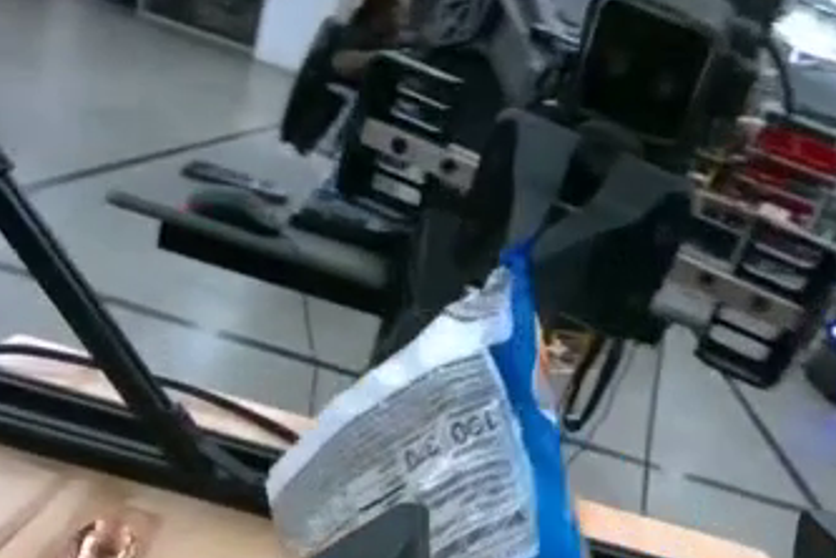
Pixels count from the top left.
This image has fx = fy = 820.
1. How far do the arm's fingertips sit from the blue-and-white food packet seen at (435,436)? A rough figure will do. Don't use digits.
six centimetres
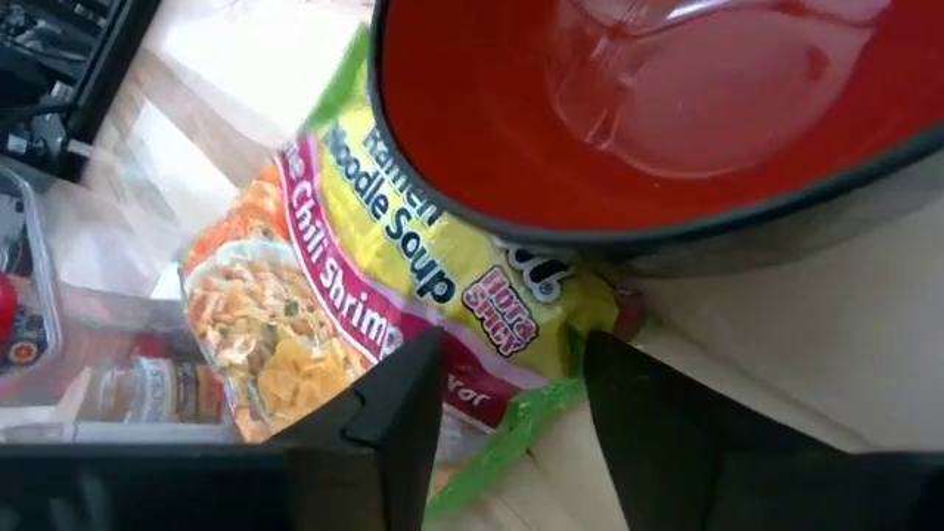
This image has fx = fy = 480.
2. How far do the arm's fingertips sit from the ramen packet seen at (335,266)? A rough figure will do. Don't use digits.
six centimetres
